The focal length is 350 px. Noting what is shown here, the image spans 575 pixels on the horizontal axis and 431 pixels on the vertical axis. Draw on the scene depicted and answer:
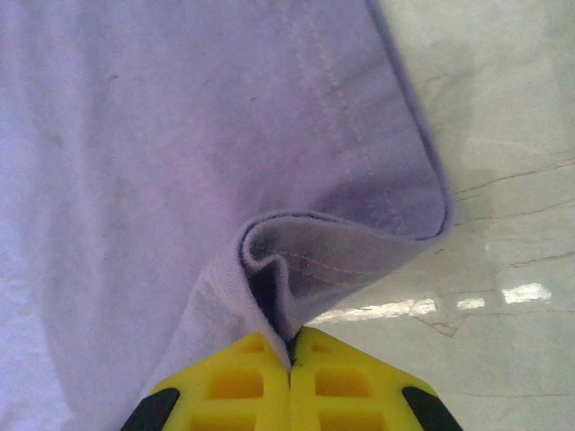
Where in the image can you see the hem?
(297, 261)

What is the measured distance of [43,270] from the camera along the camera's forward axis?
17.5 centimetres

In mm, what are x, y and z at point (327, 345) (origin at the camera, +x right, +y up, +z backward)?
(10, -29, -81)

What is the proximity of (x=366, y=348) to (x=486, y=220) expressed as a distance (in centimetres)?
6.2

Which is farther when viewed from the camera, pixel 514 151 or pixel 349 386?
pixel 514 151

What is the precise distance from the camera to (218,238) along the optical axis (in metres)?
0.135

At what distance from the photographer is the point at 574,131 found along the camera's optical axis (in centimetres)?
9.0

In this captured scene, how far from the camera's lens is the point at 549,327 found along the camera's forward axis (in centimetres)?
10.8

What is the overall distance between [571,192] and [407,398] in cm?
7.7

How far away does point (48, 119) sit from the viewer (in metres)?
0.145

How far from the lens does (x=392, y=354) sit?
0.420ft

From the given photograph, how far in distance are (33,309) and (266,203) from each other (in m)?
0.153

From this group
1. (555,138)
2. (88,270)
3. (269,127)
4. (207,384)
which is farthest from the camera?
(88,270)

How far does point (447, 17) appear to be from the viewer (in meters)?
0.091

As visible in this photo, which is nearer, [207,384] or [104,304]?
[207,384]

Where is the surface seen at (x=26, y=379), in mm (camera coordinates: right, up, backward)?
(-154, -98, -210)

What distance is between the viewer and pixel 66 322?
18.1 centimetres

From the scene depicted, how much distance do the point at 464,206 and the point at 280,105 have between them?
6.4 cm
